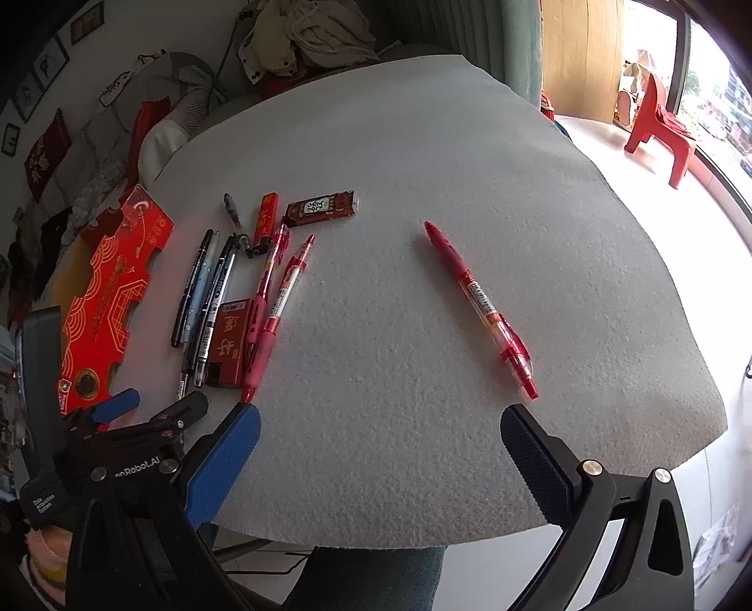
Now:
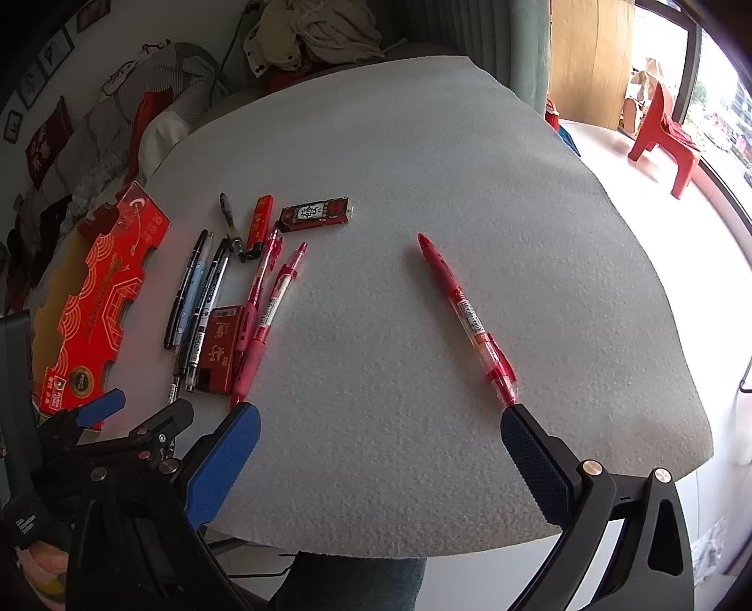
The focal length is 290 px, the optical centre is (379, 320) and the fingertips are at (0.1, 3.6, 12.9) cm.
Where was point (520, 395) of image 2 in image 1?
[535, 373]
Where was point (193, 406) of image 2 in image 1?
[207, 398]
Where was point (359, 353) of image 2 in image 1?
[371, 339]
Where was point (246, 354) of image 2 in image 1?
[256, 346]
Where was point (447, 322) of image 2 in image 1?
[458, 305]
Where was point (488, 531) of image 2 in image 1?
[511, 514]
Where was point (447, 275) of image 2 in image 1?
[455, 259]
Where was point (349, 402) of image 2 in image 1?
[363, 388]
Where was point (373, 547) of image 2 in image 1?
[393, 538]
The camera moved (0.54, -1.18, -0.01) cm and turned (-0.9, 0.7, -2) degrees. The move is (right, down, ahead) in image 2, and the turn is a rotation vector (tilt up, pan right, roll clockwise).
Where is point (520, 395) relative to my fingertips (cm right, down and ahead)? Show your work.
Match in image 1: (535, 373)
Lens distortion: large, but it has little effect on this depth
With the camera's turn undone = (535, 373) rotated by (0.9, -0.7, 2) degrees = (528, 373)
Shift in y = 373 - 395 = -22 px
Pixels from centre = 373 - 320 = 53 px
Depth = (focal length * move down - pixels from centre * move ahead) / shift = (290 * (-1.18) - 53 * (-0.01)) / (-22) = (-342.2 - (-0.53)) / (-22) = -341.67 / (-22) = 15.5 cm
Right of the camera ~ 8.5 cm
Down from the camera ~ 4.5 cm
From the fingertips = (right, down, depth) - fingertips = (8.5, 4.5, 15.5) - (0.1, 3.6, 12.9) = (8.4, 0.9, 2.6) cm
Would closing now pinch that exact spot? no
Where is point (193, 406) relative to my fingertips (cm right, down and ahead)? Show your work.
Match in image 1: (207, 398)
Lens distortion: too large to triangulate
Estimated depth ~ 18.2 cm
Right of the camera ~ -14.2 cm
Down from the camera ~ 6.6 cm
From the fingertips = (right, down, depth) - fingertips = (-14.2, 6.6, 18.2) - (0.1, 3.6, 12.9) = (-14.3, 3.0, 5.3) cm
Would closing now pinch that exact spot? no
